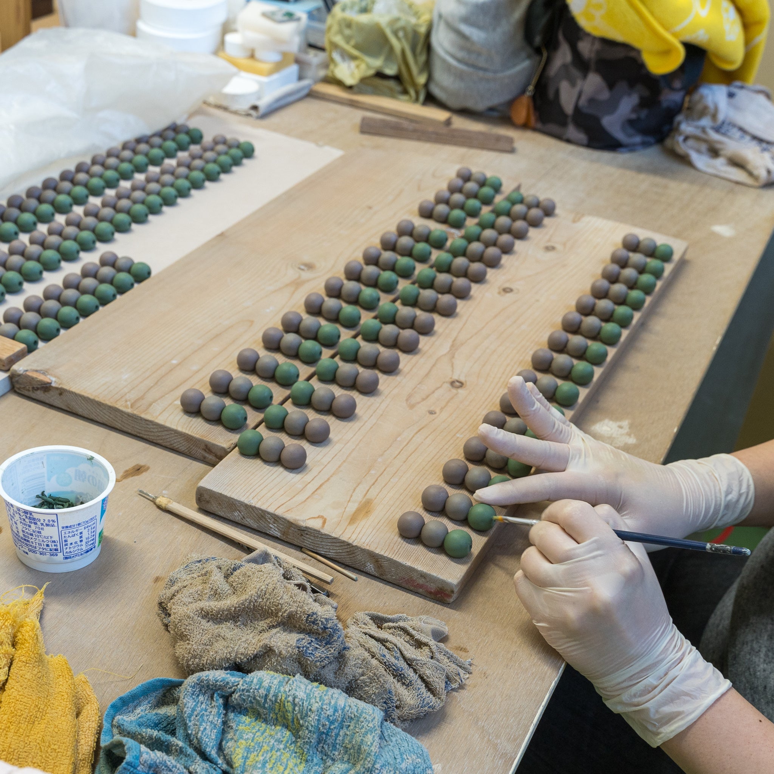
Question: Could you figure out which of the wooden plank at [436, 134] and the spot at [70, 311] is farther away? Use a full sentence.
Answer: Ranking the wooden plank at [436, 134] and the spot at [70, 311] by depth, the farther comes out as the wooden plank at [436, 134].

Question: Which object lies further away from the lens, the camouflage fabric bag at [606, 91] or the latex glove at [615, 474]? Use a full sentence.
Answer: Between the camouflage fabric bag at [606, 91] and the latex glove at [615, 474], the more distant from the lens is the camouflage fabric bag.

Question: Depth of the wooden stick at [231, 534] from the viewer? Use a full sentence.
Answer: Looking through the camera, the wooden stick at [231, 534] is about 95.1 centimetres away.

